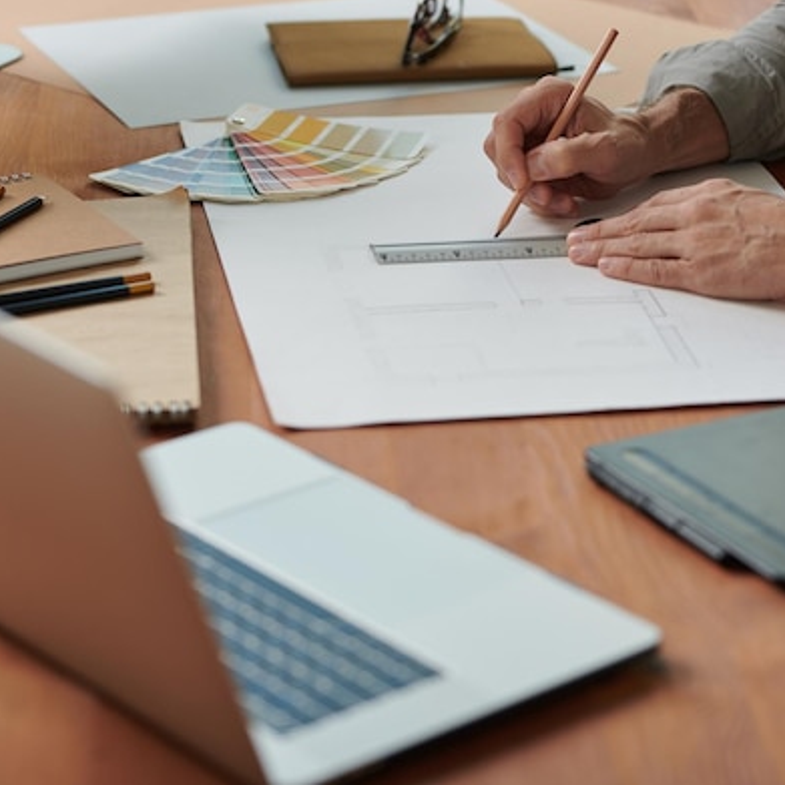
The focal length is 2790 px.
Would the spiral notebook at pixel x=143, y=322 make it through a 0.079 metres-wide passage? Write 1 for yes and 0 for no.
0

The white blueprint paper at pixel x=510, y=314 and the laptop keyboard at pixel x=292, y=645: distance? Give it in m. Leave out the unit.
0.41

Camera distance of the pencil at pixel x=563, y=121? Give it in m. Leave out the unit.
1.86

